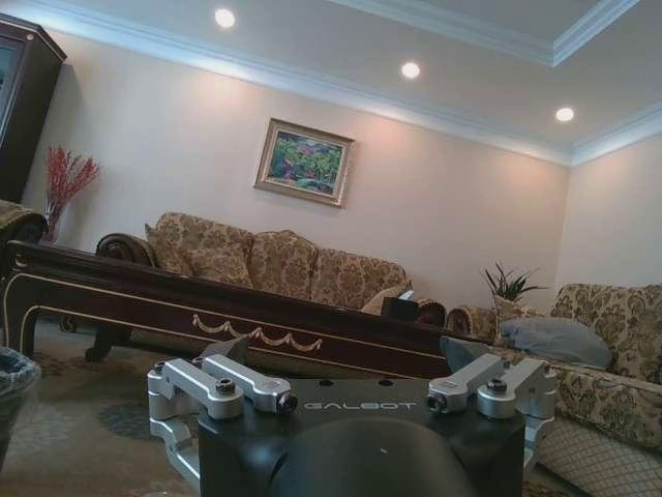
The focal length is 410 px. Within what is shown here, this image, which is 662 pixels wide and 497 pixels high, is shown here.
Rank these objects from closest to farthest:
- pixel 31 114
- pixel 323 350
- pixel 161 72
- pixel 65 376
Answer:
pixel 323 350, pixel 65 376, pixel 31 114, pixel 161 72

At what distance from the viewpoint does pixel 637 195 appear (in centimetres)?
332.6

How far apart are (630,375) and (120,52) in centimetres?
444.4

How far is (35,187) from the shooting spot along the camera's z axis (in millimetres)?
3378

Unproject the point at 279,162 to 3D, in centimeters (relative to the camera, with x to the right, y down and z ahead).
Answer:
(-44.6, -82.7, 373.5)

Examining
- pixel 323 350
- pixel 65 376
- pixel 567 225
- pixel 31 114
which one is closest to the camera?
pixel 323 350

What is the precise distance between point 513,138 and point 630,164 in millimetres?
1047

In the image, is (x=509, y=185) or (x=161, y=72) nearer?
(x=161, y=72)

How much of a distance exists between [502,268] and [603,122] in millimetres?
1604

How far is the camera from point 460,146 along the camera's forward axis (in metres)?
4.032

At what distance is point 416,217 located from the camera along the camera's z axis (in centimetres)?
388.7

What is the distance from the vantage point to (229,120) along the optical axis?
12.146 ft

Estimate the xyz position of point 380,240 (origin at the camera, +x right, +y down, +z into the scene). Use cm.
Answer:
(48.8, -10.3, 381.3)

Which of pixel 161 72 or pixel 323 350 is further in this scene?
pixel 161 72

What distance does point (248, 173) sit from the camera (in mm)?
3686

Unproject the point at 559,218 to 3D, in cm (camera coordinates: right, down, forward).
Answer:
(235.8, -33.5, 411.2)

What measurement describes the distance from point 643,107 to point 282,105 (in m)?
3.091

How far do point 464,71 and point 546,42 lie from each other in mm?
610

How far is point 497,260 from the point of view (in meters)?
3.964

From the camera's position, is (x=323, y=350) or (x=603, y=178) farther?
(x=603, y=178)

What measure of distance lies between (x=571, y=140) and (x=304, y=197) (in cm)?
279.5

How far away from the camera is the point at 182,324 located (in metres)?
1.417

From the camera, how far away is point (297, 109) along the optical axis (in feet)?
12.513
